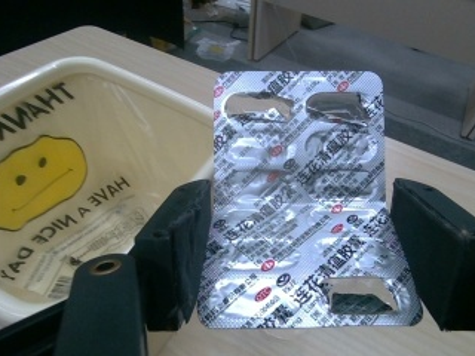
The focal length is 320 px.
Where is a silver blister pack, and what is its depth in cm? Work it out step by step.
Pixel: (302, 200)
Edge pixels: (310, 71), (310, 327)
Span in pixels = 327 − 71 = 256 px
Real span ≈ 6.5 cm
Depth = focal length × real span / span in pixels = 320 × 6.5 / 256 = 8.1 cm
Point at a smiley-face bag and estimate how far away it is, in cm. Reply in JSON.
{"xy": [27, 180], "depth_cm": 24.6}
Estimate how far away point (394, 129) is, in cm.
153.3
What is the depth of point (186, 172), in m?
0.27
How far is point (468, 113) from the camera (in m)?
1.63
